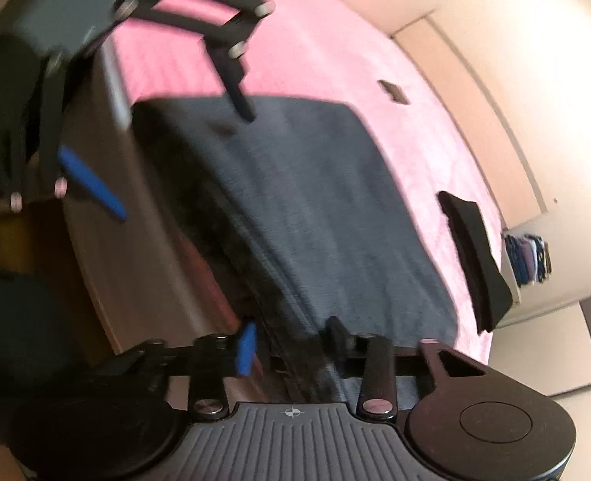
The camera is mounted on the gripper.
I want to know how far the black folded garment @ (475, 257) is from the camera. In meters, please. 0.483 meters.
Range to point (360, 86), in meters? It's 0.481 meters away.
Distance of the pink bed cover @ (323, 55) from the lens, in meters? Somewhere near 0.438 meters.
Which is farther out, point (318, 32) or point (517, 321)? It would be point (517, 321).
